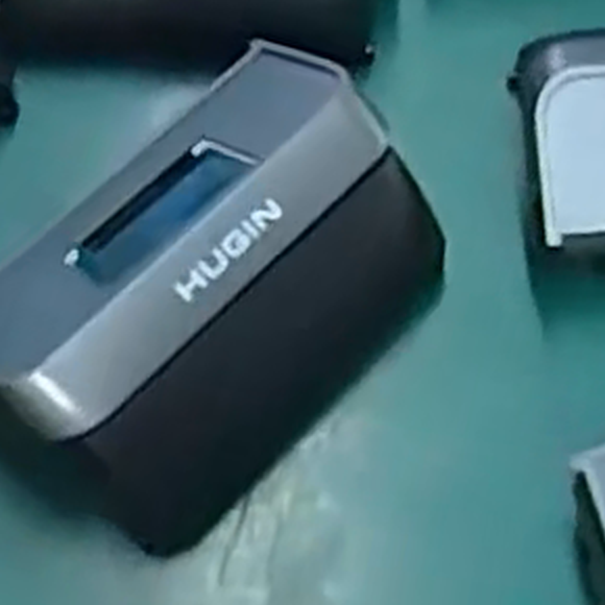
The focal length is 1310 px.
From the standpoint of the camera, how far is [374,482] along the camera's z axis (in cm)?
20.9

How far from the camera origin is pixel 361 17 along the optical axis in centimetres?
24.2

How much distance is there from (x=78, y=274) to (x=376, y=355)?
5.3cm

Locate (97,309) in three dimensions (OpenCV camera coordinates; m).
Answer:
(-0.030, 0.001, 0.194)

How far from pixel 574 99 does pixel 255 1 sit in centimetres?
6.5

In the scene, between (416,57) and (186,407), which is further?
(416,57)

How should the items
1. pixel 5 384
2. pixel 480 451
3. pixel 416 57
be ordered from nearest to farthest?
pixel 5 384
pixel 480 451
pixel 416 57

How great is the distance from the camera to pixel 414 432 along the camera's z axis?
21.4cm

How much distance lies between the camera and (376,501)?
0.681 ft

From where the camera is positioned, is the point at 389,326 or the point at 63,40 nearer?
the point at 389,326

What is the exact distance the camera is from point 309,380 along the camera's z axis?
0.21 m

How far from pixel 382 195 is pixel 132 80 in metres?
0.07

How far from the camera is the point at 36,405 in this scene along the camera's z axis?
0.19 meters

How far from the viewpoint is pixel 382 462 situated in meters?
0.21

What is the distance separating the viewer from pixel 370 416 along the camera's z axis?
21.7 cm

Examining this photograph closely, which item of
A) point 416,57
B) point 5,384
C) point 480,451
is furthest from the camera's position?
point 416,57

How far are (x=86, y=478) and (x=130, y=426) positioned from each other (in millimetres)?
12

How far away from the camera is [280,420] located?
0.21 metres

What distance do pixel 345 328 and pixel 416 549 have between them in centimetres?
3.7

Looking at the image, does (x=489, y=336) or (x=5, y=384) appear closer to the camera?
(x=5, y=384)

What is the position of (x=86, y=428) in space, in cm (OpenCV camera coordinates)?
(-3.0, 1.8, 19.0)

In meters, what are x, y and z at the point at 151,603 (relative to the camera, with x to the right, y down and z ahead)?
(-0.022, 0.044, 0.202)

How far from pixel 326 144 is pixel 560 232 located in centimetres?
4.0
